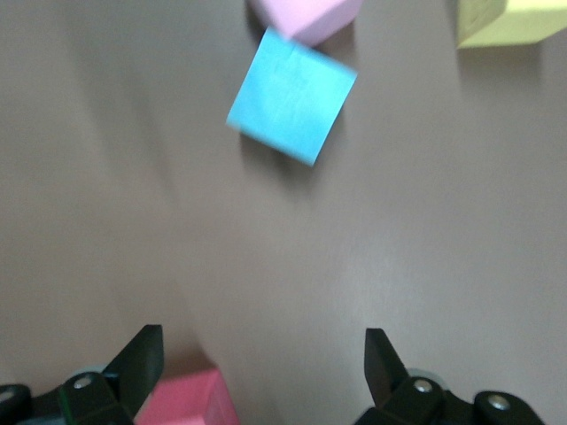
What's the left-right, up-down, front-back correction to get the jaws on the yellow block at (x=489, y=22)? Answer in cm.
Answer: 13.8 centimeters to the right, then 17.9 centimeters up, then 6.6 centimeters forward
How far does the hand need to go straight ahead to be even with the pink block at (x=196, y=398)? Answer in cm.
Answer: About 10.3 centimeters
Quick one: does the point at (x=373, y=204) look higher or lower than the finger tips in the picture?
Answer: Higher
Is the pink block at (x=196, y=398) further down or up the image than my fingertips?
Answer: Down
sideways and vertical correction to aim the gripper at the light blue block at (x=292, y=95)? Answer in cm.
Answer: 1.4 centimeters to the right, then 13.2 centimeters up
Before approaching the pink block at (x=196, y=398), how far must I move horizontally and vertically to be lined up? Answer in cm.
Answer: 6.3 centimeters to the left, then 9.5 centimeters down
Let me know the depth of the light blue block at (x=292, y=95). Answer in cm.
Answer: About 21.0 centimeters
